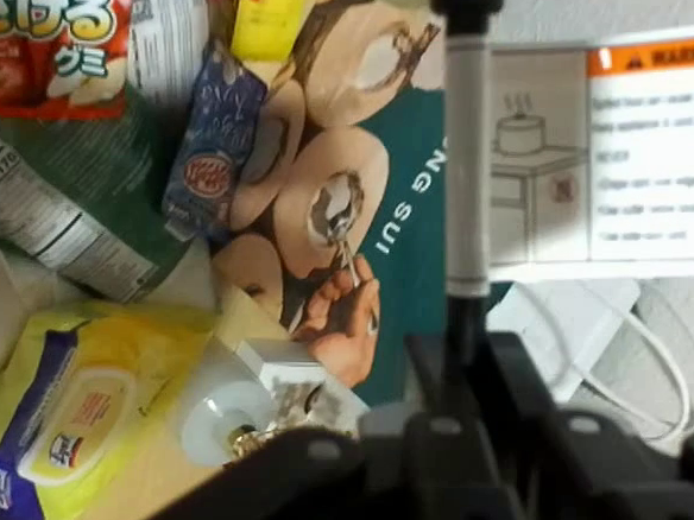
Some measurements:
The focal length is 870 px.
Seen from the camera, the surface at 600,432 lies at a depth of 0.128 meters.
The surface at 517,6 lies at roughly 0.621 meters from the camera.
Straight-line distance, the surface at 264,413 to the surface at 383,20: 0.302 meters.
The distance between the lens and the surface at 18,400 is 0.564 meters.
The surface at 42,18 lies at roughly 0.463 meters from the camera.
In this image, the depth of the surface at 687,487 is roughly 0.106 meters.
The distance from the surface at 517,6 to the surface at 42,18 is 0.324 meters.
The surface at 383,20 is at a depth of 0.575 meters.
